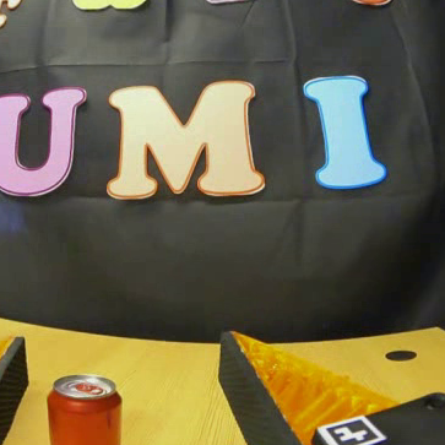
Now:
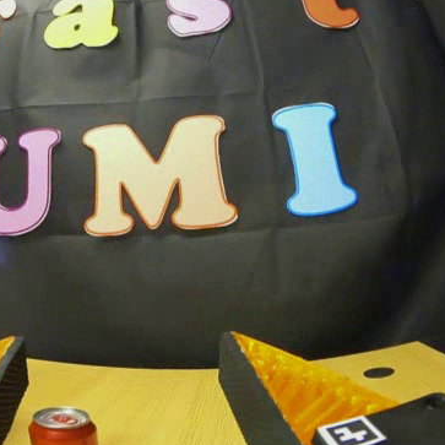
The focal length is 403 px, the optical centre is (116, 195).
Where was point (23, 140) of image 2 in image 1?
[48, 99]
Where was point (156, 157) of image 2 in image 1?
[183, 121]
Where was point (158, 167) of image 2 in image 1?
[185, 131]
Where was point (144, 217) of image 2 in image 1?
[168, 181]
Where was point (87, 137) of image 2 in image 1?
[113, 98]
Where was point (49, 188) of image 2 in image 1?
[72, 147]
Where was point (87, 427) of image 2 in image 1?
[112, 397]
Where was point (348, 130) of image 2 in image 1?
[379, 105]
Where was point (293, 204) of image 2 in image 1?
[322, 175]
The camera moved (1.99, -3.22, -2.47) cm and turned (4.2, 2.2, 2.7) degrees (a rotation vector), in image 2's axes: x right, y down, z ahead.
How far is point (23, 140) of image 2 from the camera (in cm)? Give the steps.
Same point in image 1: (48, 99)
Lens distortion: too large to triangulate
Estimated depth ≈ 108.1 cm
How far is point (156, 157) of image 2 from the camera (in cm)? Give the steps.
Same point in image 1: (183, 121)
Lens distortion: too large to triangulate
Estimated depth ≈ 97.1 cm
